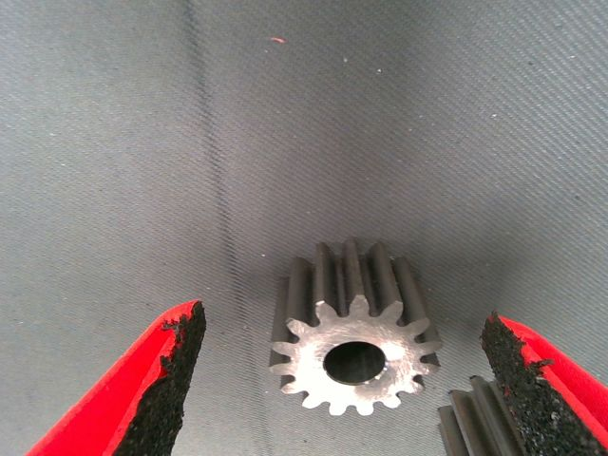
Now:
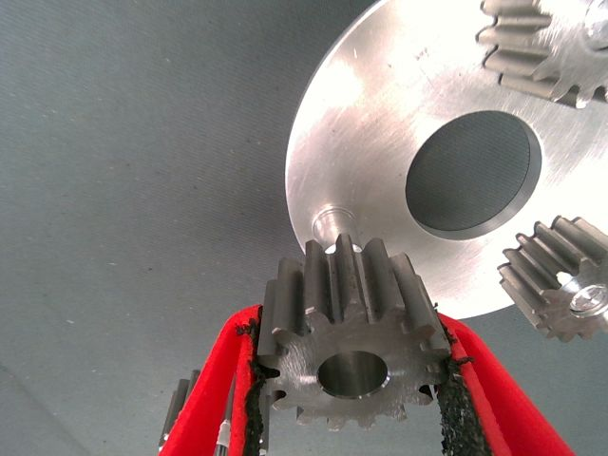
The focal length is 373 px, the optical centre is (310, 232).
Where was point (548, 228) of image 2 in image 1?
out of view
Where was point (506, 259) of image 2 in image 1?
out of view
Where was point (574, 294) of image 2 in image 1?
out of view
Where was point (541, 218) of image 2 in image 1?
out of view
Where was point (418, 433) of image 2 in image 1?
out of view
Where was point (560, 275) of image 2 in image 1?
out of view
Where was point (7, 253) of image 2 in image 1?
[407, 133]
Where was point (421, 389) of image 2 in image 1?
on the gripper
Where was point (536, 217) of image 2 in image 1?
out of view
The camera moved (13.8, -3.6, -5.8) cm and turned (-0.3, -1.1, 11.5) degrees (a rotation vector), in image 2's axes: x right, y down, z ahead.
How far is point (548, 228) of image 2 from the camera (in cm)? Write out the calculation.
Match in image 1: out of view, so can't triangulate
Depth ≈ 14.5 cm
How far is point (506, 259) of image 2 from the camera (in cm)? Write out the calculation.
Match in image 1: out of view, so can't triangulate
Depth ≈ 15.8 cm
